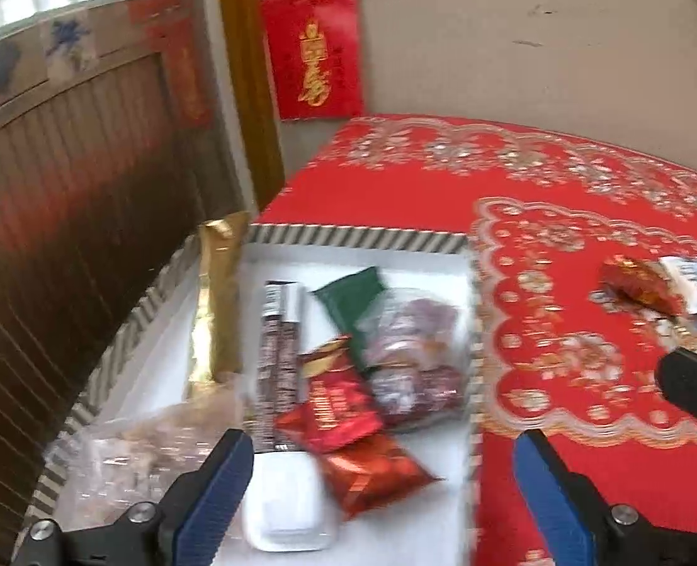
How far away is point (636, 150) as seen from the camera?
1.782 ft

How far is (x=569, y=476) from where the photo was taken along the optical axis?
74 millimetres

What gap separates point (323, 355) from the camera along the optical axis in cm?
22.0

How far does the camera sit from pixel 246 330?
0.261 m

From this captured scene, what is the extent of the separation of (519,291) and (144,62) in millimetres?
536

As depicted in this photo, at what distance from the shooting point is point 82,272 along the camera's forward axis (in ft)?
1.269

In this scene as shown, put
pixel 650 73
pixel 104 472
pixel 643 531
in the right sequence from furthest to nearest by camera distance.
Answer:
1. pixel 650 73
2. pixel 104 472
3. pixel 643 531

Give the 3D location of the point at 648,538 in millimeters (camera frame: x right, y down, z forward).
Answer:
(61, 51, 48)

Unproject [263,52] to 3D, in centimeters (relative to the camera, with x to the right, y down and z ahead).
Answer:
(-16.3, -42.9, 61.4)

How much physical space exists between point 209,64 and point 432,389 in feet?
2.046

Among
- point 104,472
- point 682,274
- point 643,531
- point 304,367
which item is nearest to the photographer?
point 643,531

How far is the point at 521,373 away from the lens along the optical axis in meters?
0.219

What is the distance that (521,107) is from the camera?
58.1 cm

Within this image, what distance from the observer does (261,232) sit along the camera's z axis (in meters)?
0.305

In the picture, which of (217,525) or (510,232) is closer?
(217,525)

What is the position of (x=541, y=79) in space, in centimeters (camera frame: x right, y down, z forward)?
(31.5, -36.1, 53.7)

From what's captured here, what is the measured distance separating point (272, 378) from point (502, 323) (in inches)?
6.19

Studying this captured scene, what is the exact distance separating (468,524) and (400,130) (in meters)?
0.559

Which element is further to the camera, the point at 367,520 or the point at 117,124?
the point at 117,124

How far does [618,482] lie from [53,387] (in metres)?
0.527

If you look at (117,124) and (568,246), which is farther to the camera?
(117,124)

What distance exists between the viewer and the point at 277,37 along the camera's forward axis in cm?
60.3

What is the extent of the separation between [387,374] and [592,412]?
0.131m
